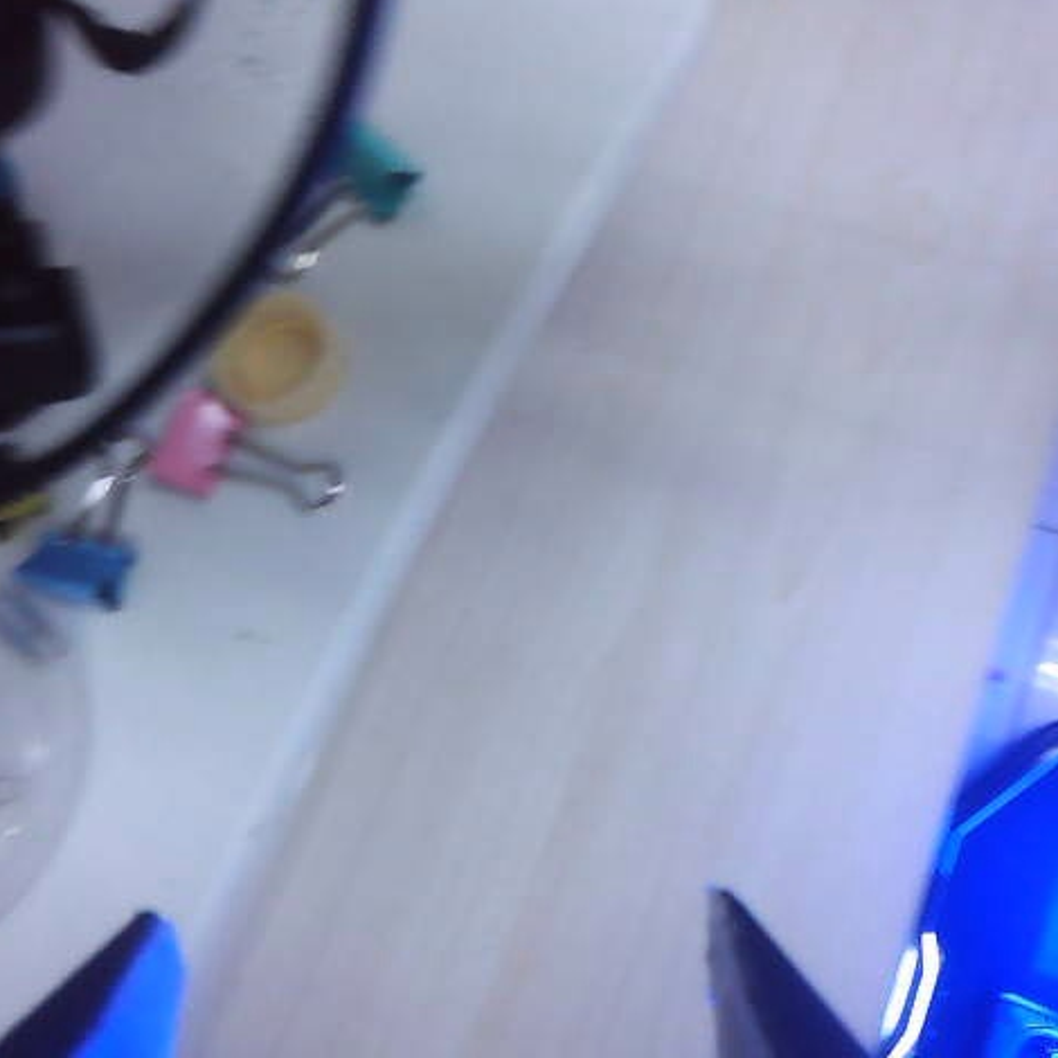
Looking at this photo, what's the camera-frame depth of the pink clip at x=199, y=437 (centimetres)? Approximately 27 centimetres.
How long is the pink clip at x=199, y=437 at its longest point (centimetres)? It's 3 centimetres long.
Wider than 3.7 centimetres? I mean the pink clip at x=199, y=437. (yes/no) No
